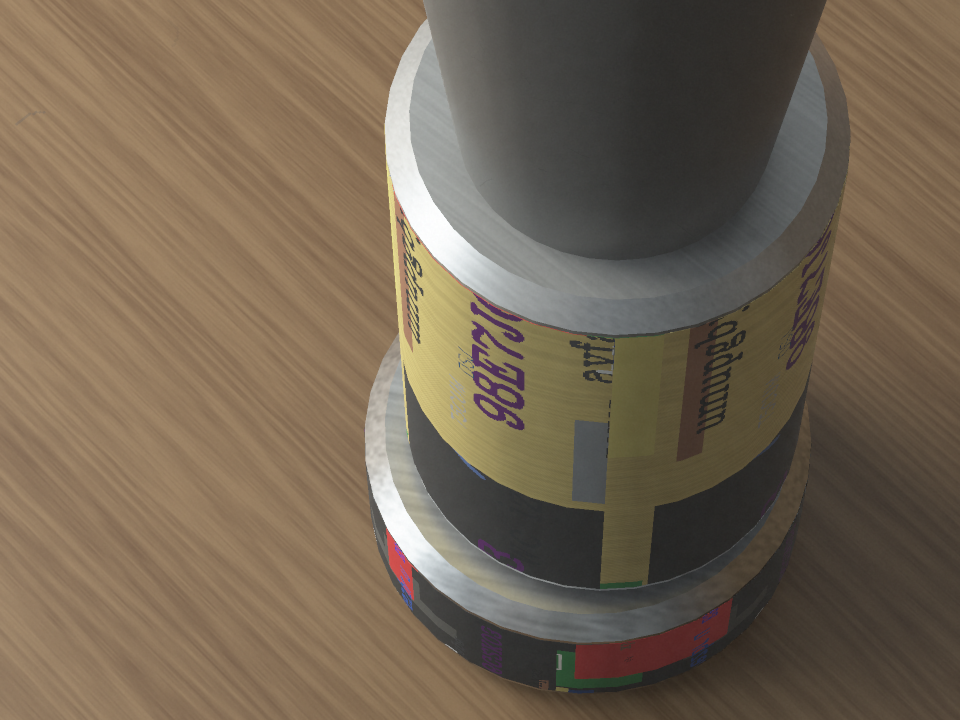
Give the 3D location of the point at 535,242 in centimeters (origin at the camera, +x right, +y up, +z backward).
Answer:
(0.9, 1.8, -47.9)

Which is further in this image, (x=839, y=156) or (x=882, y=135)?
(x=882, y=135)

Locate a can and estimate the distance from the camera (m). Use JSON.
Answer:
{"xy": [607, 359], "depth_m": 0.483}

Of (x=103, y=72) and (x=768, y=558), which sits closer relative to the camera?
(x=768, y=558)

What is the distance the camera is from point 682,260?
1.564 ft

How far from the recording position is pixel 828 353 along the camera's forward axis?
63.2cm

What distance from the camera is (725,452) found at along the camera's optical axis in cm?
52.6

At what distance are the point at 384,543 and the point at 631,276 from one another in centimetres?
13.4

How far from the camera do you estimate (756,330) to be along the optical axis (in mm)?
490

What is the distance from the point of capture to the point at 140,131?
25.89 inches

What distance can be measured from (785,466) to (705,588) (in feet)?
0.090

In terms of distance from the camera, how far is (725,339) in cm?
48.5

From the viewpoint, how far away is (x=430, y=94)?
0.491 m

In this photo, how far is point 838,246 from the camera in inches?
25.32

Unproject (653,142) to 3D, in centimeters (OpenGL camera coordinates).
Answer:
(2.4, 3.1, -43.7)

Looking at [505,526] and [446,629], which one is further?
[446,629]

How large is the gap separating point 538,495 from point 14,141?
0.178 meters

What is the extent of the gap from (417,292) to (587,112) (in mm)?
82
